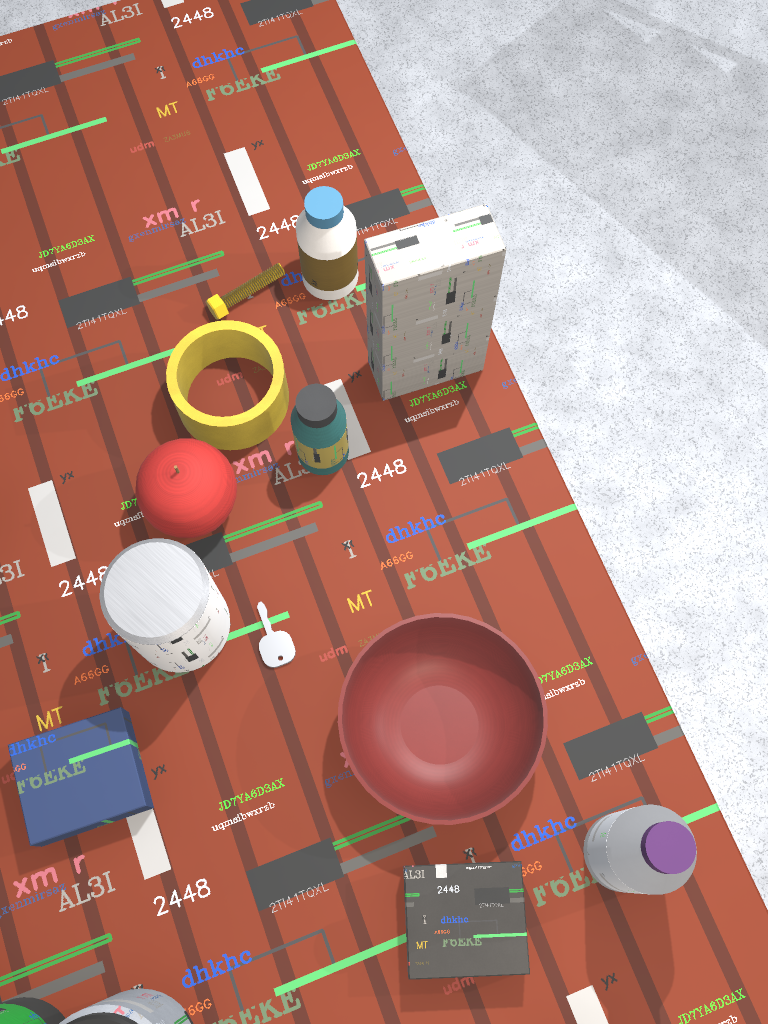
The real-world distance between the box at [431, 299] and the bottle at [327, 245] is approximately 133 mm.
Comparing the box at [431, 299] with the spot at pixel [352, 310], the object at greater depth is the spot at pixel [352, 310].
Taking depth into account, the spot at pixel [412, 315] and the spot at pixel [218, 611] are 252 mm apart.
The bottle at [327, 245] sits 833 mm from the camera.
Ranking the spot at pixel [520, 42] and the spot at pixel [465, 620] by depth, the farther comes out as the spot at pixel [520, 42].
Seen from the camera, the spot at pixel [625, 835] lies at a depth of 660 mm.
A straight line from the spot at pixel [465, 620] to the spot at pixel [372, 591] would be 91 mm long.
